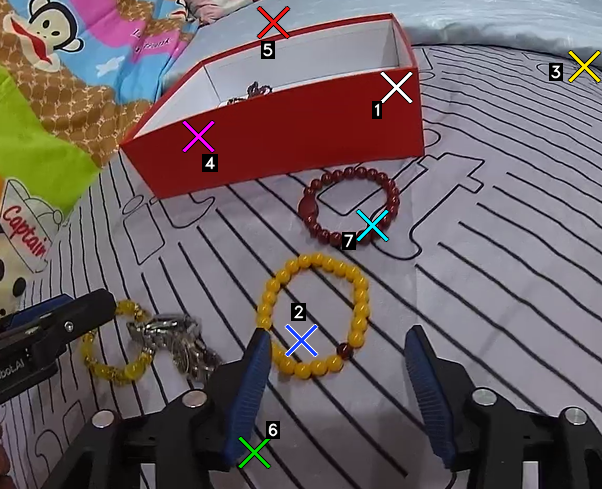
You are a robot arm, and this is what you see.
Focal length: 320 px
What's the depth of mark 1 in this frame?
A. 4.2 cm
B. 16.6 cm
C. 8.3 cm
B
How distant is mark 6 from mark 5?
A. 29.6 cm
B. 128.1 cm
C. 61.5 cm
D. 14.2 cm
C
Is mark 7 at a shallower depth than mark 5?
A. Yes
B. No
A
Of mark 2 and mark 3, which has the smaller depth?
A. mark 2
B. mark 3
A
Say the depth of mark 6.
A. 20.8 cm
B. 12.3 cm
B
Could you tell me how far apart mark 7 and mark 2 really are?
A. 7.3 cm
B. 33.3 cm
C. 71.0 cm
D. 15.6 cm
A
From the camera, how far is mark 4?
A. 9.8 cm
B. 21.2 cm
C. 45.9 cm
B
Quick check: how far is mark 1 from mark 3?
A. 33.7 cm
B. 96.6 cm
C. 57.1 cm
A
